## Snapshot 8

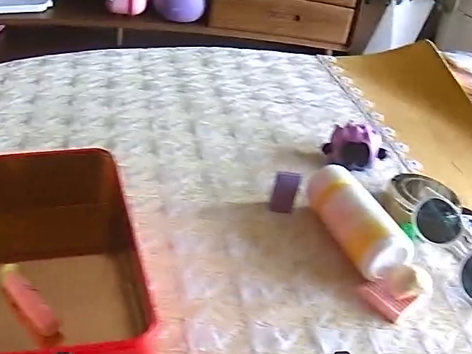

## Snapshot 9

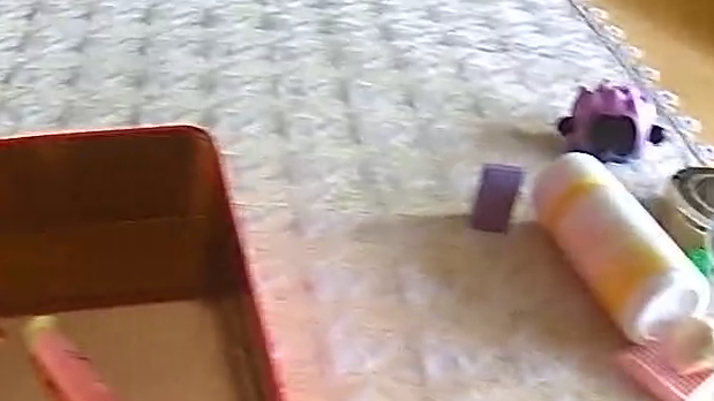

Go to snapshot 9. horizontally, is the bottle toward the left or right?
right
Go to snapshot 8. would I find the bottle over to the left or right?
right
